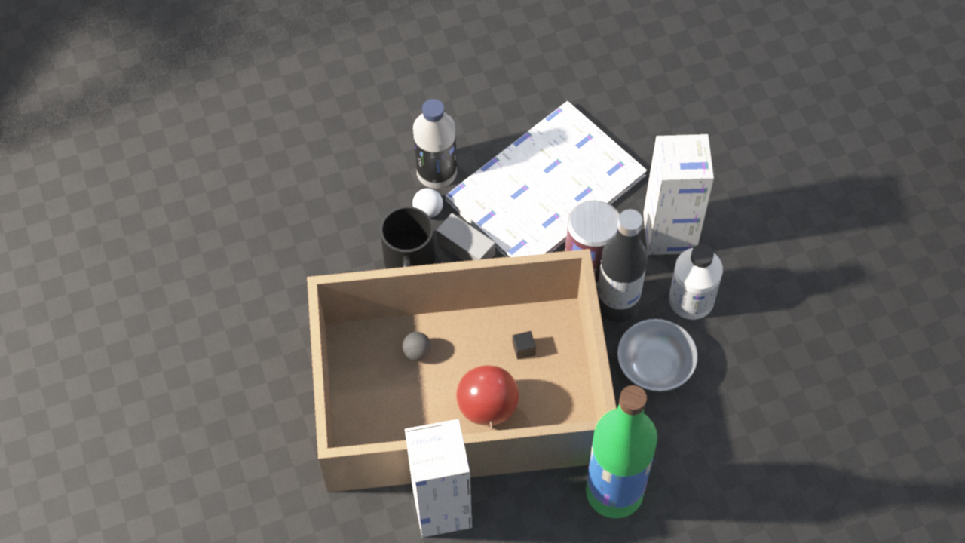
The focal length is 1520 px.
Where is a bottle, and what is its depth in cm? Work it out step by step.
Position in the image: (435, 145)
Edge pixels: (415, 144), (455, 142)
Size in the image = sqrt((455 - 415)^2 + (144 - 142)^2) = 40 px
Physical size ≈ 5.7 cm
Depth = focal length * physical size / size in the image = 1520 * 5.7 / 40 = 216.6 cm
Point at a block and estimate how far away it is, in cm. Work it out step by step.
Position in the image: (464, 240)
Edge pixels: (441, 225), (489, 258)
Size in the image = sqrt((489 - 441)^2 + (258 - 225)^2) = 58 px
Physical size ≈ 8.4 cm
Depth = focal length * physical size / size in the image = 1520 * 8.4 / 58 = 220.1 cm
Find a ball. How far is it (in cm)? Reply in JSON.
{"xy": [428, 201], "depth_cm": 216.9}
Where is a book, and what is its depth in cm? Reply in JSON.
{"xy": [544, 183], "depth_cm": 221.3}
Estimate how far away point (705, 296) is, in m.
2.062
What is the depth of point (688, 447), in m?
2.029
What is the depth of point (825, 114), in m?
2.287
